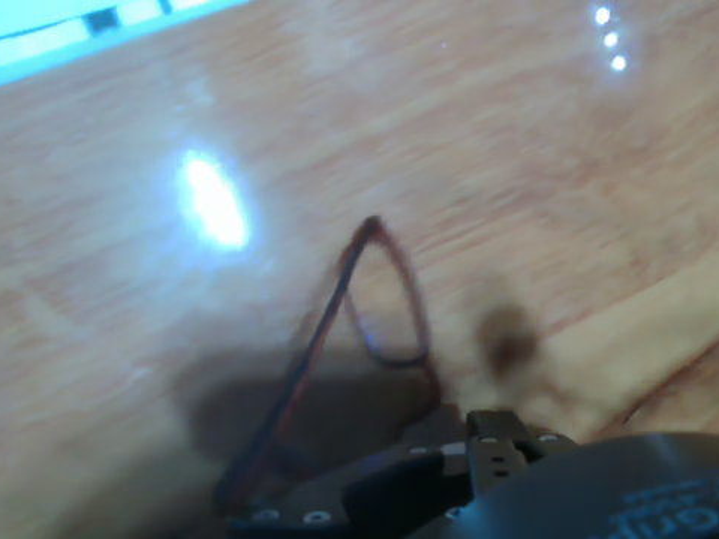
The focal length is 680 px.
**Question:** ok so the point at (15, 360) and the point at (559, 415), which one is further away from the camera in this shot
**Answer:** Ranking the point at (15, 360) and the point at (559, 415) by depth, the farther comes out as the point at (559, 415).

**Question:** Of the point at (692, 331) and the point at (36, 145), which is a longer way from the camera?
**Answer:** Between the point at (692, 331) and the point at (36, 145), the one lying at greater depth is the point at (692, 331).

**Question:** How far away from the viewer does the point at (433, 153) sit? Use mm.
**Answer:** The point at (433, 153) is at a depth of 266 millimetres.

